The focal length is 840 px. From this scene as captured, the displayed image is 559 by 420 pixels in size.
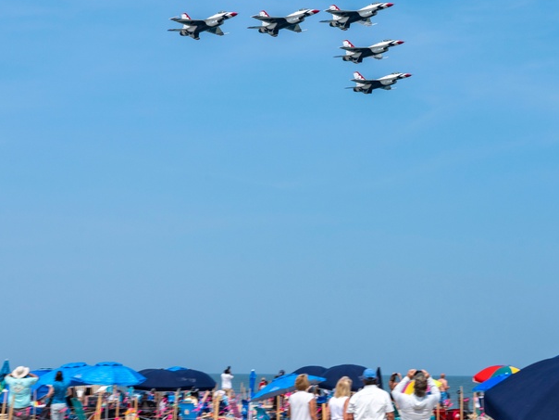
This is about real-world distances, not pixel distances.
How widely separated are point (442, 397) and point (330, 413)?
47.5 feet

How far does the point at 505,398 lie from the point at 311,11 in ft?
139

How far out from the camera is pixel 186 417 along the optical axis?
65.4 ft

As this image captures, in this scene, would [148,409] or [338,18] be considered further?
[338,18]

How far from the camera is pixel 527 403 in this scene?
688 cm

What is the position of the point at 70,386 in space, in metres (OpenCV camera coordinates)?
(-5.10, 4.32, 21.23)

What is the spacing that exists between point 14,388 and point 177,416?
16.9 ft

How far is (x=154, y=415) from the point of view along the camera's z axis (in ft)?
77.1

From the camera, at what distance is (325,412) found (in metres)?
11.2

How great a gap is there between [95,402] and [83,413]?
4.25 m

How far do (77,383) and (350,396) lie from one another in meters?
11.1

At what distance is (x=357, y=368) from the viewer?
24.4 meters

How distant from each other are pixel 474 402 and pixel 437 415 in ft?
6.36

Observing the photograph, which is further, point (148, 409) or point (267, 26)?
point (267, 26)

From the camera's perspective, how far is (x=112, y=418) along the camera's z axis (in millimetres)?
22857

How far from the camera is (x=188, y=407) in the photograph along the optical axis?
69.9ft

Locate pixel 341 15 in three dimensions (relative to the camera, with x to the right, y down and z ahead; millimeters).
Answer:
(3496, -10999, 47684)

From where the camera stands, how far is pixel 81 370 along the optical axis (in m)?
21.6

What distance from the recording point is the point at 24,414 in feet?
64.0

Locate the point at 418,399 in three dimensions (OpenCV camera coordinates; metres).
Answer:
(1.73, 2.34, 10.35)
